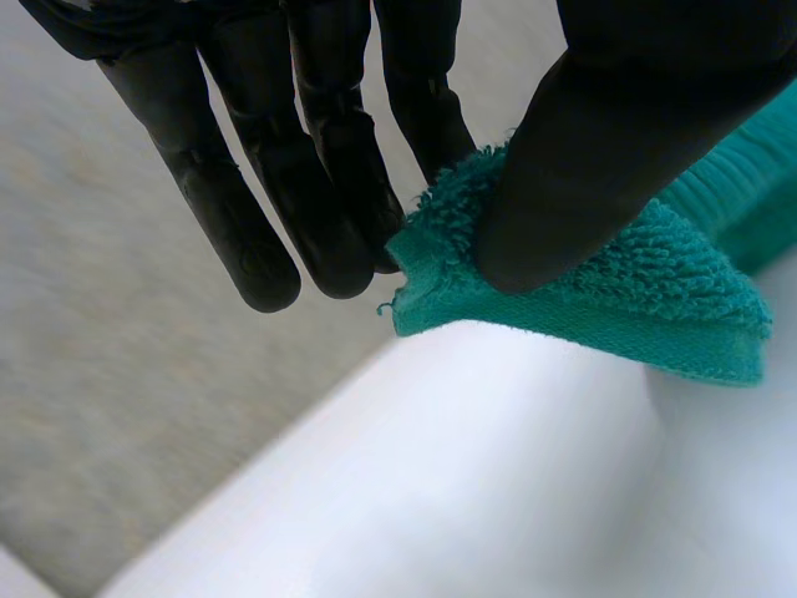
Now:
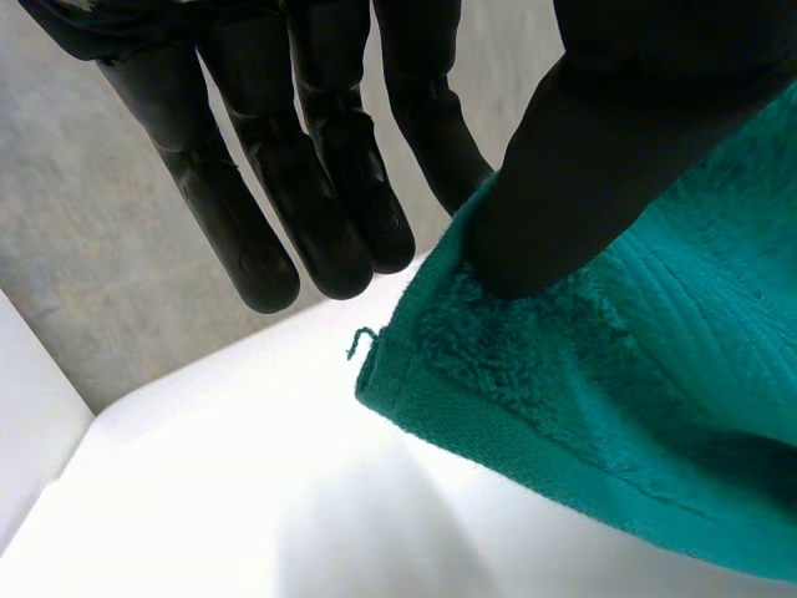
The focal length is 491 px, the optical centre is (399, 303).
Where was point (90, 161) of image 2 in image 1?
[35, 346]
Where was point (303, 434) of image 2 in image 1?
[323, 567]
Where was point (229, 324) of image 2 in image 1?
[210, 470]
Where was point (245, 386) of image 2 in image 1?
[246, 533]
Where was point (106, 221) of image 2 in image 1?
[62, 401]
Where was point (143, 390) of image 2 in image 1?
[132, 569]
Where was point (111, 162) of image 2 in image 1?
[58, 341]
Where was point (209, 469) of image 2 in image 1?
out of view
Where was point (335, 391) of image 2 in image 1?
[342, 512]
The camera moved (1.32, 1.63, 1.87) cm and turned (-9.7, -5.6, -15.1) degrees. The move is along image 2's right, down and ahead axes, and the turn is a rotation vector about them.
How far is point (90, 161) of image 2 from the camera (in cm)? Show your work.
In image 1: (35, 346)
Lens distortion: small
With the camera's turn undone = (35, 346) rotated by (9.7, 5.6, 15.1) degrees = (111, 178)
Shift in x = 111 - 90 = 21 px
Pixels from centre = 111 - 399 = -288 px
Depth = (focal length * move right - pixels from centre * move ahead) / shift = (491 * 1.32 - (-288) * 1.87) / 21 = (648.12 - (-538.56)) / 21 = 1186.68 / 21 = 56.5 cm
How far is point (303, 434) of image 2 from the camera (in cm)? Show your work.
In image 1: (323, 567)
Lens distortion: small
With the camera's turn undone = (323, 567) rotated by (9.7, 5.6, 15.1) degrees = (324, 446)
Shift in x = 324 - 303 = 21 px
Pixels from centre = 324 - 399 = -75 px
Depth = (focal length * move right - pixels from centre * move ahead) / shift = (491 * 1.32 - (-75) * 1.87) / 21 = (648.12 - (-140.25)) / 21 = 788.37 / 21 = 37.5 cm
